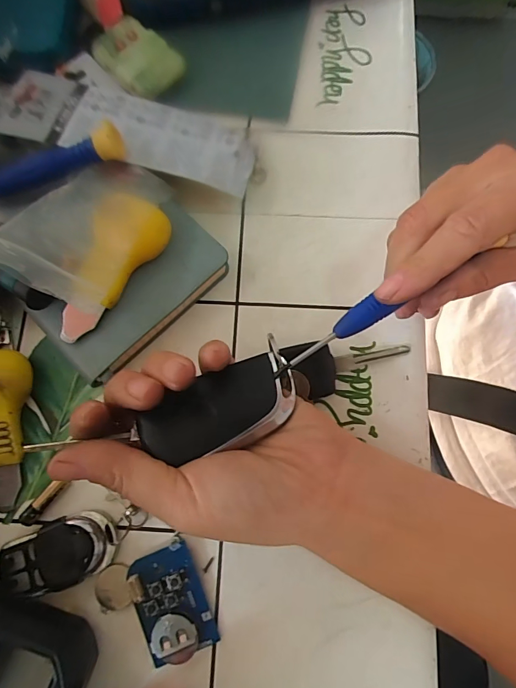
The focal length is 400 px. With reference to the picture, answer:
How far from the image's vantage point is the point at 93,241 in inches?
7.61

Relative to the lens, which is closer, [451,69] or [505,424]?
[505,424]

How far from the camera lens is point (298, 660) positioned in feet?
0.611

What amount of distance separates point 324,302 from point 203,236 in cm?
7.6

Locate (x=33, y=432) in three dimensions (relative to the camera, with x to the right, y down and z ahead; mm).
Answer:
(-119, 47, 210)

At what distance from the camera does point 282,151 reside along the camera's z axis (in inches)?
9.58

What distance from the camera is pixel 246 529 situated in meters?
0.146

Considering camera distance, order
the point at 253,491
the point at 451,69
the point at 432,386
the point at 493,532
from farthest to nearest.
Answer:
the point at 451,69 > the point at 432,386 > the point at 493,532 > the point at 253,491

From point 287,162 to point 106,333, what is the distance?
0.148 metres

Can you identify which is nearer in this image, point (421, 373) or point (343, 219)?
point (421, 373)

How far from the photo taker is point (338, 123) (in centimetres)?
24.7

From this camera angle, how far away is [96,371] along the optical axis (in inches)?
7.98

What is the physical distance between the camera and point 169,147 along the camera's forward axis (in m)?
0.222

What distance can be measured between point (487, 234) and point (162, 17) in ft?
0.805

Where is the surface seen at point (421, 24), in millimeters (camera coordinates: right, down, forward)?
(472, -921, 1144)

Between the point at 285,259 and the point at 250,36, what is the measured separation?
6.47 inches

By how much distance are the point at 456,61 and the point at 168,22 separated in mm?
1356

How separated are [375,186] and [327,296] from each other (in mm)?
76

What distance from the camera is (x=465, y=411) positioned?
0.304 metres

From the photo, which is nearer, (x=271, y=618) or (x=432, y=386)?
(x=271, y=618)

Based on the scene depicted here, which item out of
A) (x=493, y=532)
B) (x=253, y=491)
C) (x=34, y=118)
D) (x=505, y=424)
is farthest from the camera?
(x=505, y=424)

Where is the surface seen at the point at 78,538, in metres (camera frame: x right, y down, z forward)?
(-0.086, 0.093, 0.190)

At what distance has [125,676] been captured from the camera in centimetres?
18.7
